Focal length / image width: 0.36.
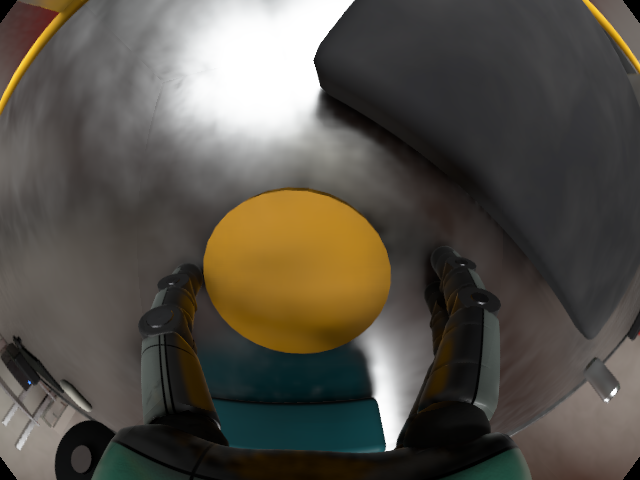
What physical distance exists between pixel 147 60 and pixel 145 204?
0.296 ft

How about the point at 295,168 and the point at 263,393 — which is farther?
the point at 263,393

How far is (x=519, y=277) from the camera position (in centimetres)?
13.4

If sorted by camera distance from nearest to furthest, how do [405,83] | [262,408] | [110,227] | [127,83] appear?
[405,83], [127,83], [110,227], [262,408]

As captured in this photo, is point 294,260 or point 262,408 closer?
point 294,260

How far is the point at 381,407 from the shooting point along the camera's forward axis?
188mm

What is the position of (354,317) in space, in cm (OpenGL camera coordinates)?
(2.0, -4.4, -12.7)

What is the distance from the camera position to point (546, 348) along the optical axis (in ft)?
0.59

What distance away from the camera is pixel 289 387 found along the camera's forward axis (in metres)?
0.17

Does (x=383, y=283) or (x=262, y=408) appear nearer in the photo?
(x=383, y=283)

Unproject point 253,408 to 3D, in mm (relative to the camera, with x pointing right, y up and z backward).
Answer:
(-61, -155, -169)

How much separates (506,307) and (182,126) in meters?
0.26

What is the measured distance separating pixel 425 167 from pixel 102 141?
0.20 m

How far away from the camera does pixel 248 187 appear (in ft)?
0.37

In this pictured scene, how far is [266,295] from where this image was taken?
0.12m

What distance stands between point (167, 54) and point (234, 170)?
86 millimetres

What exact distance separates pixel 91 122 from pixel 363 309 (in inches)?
8.70

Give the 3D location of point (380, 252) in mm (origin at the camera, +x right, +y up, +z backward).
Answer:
(30, -6, -113)

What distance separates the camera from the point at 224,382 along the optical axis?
0.17m

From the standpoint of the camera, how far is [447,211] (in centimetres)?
11.6

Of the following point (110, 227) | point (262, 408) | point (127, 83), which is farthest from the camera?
point (262, 408)

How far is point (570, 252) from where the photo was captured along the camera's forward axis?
7.2 cm

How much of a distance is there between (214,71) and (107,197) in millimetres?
110
